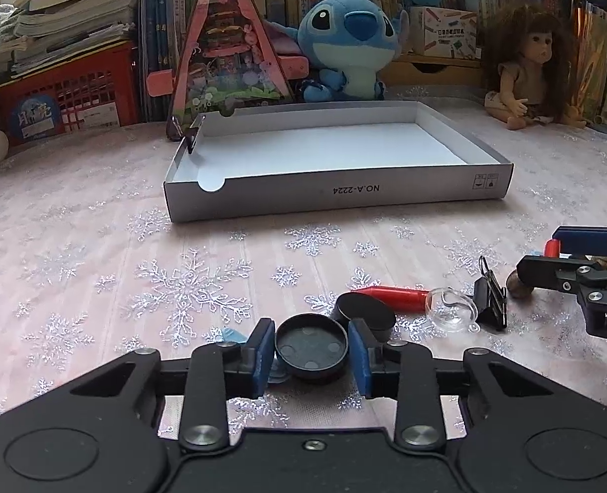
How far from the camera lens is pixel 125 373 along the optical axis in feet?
0.279

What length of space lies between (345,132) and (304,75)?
0.399ft

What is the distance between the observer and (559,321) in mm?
191

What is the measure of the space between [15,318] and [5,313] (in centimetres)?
1.4

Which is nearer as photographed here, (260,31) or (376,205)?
(376,205)

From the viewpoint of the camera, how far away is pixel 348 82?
0.483 m

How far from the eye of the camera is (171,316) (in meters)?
0.207

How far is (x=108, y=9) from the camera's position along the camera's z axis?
410 millimetres

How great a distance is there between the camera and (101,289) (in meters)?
0.224

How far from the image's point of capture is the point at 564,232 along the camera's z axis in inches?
8.21

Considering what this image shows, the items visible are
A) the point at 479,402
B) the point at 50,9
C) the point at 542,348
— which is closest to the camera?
the point at 479,402

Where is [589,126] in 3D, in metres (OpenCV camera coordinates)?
(0.579, -0.240, 0.559)

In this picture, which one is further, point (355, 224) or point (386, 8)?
point (386, 8)

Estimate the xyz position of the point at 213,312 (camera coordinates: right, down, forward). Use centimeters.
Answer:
(-5.3, 3.9, 21.1)

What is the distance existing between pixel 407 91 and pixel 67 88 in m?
0.574

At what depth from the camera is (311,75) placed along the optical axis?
0.507 meters

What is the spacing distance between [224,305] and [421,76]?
57.2cm

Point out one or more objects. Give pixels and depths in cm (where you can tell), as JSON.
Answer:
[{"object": "round black lid", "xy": [312, 346], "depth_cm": 16.7}, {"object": "pink triangular toy house", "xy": [229, 58], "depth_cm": 45.1}, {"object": "grey shallow box", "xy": [342, 195], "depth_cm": 29.0}, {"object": "red peg", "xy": [396, 294], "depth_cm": 20.5}, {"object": "black binder clip", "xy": [491, 297], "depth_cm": 19.4}, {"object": "clear dish", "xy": [451, 312]}]
